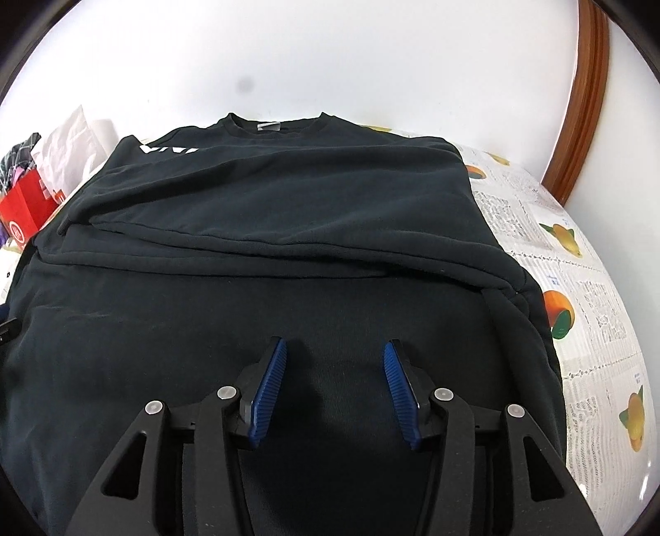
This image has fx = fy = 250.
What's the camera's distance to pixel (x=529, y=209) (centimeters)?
26.5 cm
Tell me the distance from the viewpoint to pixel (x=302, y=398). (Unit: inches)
4.8 in
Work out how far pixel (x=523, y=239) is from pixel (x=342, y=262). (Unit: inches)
8.2 in
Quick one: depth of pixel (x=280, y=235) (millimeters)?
161 mm
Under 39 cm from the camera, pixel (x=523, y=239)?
Yes
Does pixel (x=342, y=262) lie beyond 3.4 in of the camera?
Yes
